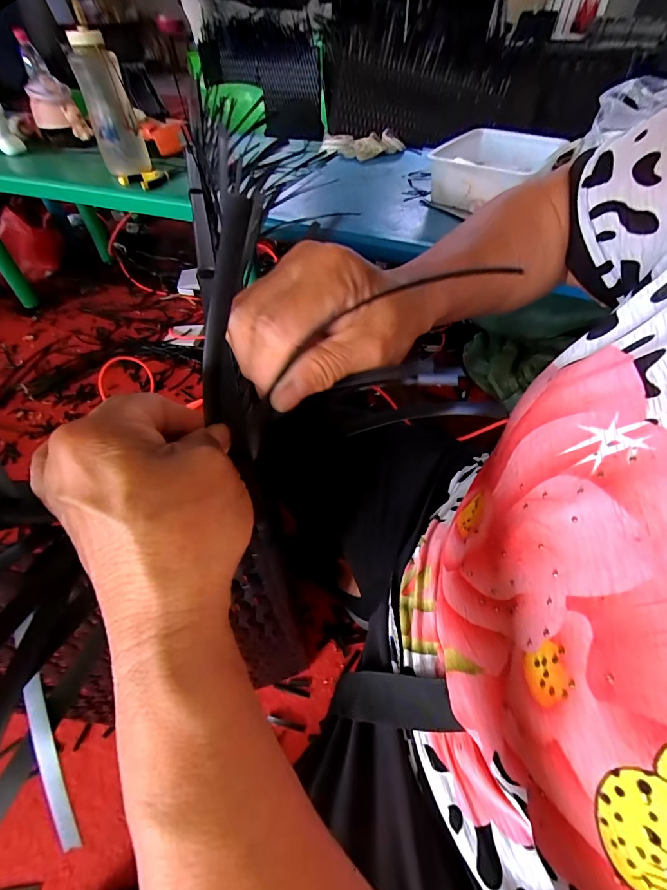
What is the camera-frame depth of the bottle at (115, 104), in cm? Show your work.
Opposite edges: (82, 29), (132, 176)
True size parallel to the image plane ≈ 35.7 cm
Size in the image = √((132 - 82)² + (176 - 29)²) = 155 px
Focal length ≈ 370 px
Distance from the camera = focal length · true size / size in the image = 370 · 35.7 / 155 = 85.2 cm
